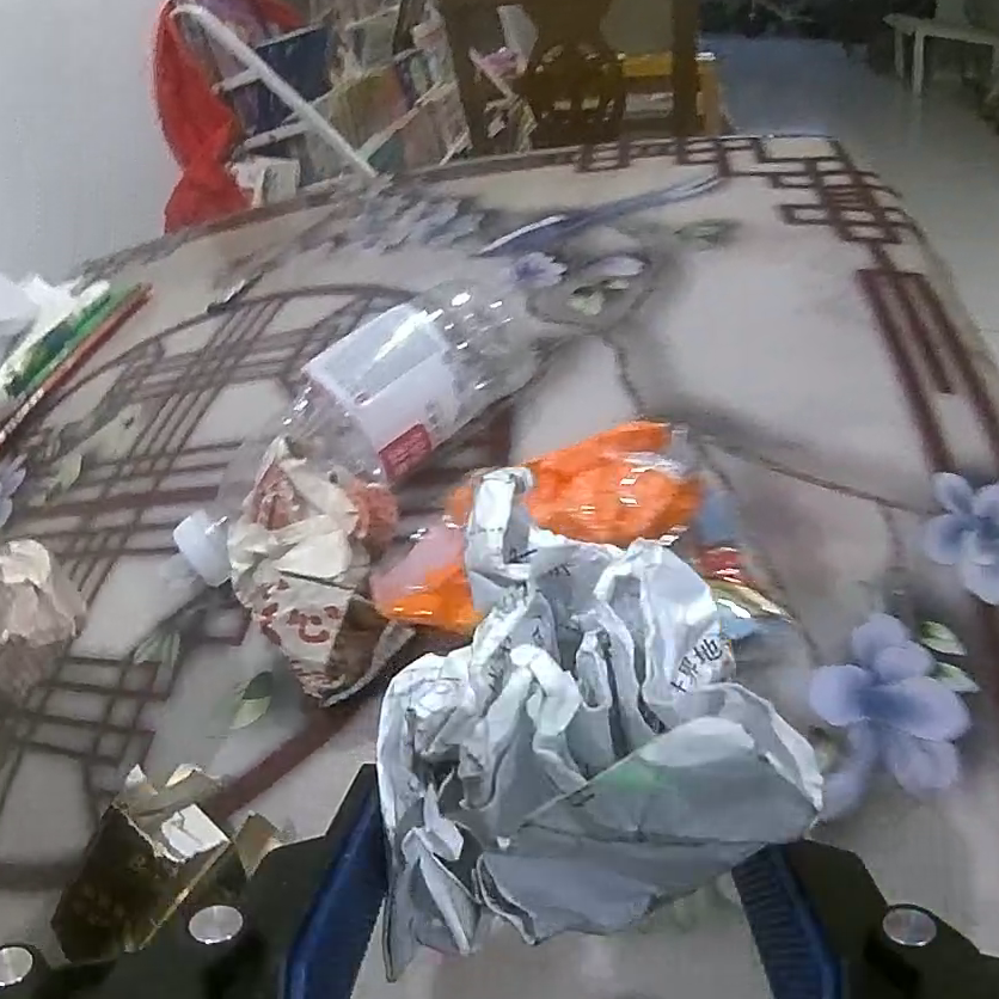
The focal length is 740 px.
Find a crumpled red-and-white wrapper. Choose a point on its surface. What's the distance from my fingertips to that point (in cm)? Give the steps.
Where the fingertips would meet: pixel (566, 806), depth ≈ 12.9 cm
Crumpled red-and-white wrapper: pixel (308, 576), depth ≈ 21.4 cm
Forward = object depth - fingertip depth = 21.4 - 12.9 = 8.5 cm
Right of the fingertips ≈ -7.7 cm
Down from the fingertips ≈ -4.5 cm
Total distance = √(forward² + right² + down²) = √(8.5² + (-7.7)² + (-4.5)²) = 12.3 cm
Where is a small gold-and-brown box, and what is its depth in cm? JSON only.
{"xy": [153, 863], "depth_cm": 19.4}
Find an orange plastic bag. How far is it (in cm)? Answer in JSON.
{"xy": [595, 504], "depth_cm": 21.1}
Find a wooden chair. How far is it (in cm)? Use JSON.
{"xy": [571, 74], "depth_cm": 92.7}
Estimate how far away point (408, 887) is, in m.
0.101
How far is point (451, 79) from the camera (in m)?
1.382
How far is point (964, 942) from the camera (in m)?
0.070
